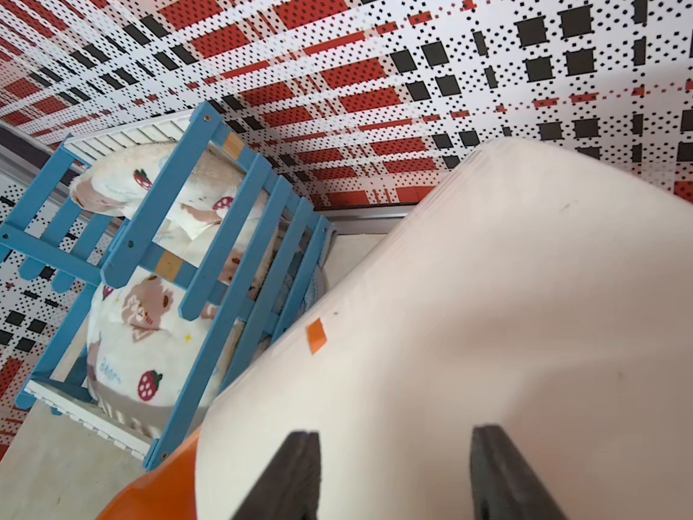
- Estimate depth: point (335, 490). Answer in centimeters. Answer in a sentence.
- Point (335, 490) sits 12.7 cm from the camera.
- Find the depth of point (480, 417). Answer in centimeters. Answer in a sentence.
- Relative to the camera, point (480, 417) sits at a depth of 13.1 cm.
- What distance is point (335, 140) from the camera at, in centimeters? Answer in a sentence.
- The camera sees point (335, 140) at a depth of 47.9 cm.
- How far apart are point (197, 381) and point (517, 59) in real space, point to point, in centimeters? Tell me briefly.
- Straight-line distance, point (197, 381) to point (517, 59): 38.5 cm.
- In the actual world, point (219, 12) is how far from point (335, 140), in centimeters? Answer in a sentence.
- The real-world distance between point (219, 12) and point (335, 140) is approximately 17.1 cm.
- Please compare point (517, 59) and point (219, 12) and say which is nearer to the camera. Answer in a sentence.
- In this photo, of point (517, 59) and point (219, 12), the one closer to the camera is point (517, 59).
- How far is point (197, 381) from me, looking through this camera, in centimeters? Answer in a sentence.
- In camera coordinates, point (197, 381) has a depth of 40.2 cm.
